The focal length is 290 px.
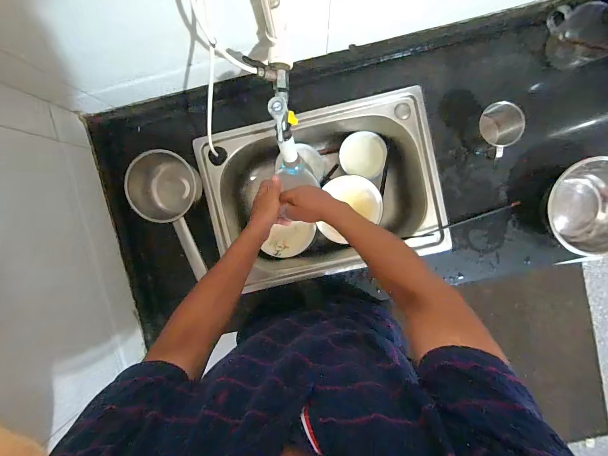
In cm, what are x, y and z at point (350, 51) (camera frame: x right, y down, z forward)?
(9.5, -36.1, 60.4)

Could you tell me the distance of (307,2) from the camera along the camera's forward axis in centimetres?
41.3

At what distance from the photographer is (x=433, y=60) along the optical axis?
0.61 meters

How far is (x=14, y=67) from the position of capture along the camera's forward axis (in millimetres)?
454

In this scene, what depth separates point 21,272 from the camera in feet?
1.33

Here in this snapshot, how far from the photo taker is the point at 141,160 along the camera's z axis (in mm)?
583

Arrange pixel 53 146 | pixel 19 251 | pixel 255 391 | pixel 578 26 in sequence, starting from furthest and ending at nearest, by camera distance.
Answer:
1. pixel 578 26
2. pixel 53 146
3. pixel 19 251
4. pixel 255 391

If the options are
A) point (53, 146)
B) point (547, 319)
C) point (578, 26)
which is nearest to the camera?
point (53, 146)

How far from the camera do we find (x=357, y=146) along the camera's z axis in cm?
77.1

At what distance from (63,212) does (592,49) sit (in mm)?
1030

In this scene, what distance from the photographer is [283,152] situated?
536 millimetres

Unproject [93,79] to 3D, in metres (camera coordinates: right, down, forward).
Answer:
(-0.355, -0.249, 0.498)

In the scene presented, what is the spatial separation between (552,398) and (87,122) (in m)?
1.98

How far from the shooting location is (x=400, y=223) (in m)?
0.75

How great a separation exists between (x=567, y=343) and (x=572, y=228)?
3.421ft

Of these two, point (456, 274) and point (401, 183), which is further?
point (401, 183)

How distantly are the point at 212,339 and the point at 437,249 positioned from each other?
492mm

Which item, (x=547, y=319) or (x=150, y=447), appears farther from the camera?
(x=547, y=319)

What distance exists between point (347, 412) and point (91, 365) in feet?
1.47

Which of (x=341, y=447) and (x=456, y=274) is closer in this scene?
(x=341, y=447)

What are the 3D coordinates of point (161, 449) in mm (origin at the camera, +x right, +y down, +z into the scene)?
(-111, 172, 228)

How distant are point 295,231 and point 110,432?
0.60 m

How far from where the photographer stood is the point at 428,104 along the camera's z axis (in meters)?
0.63
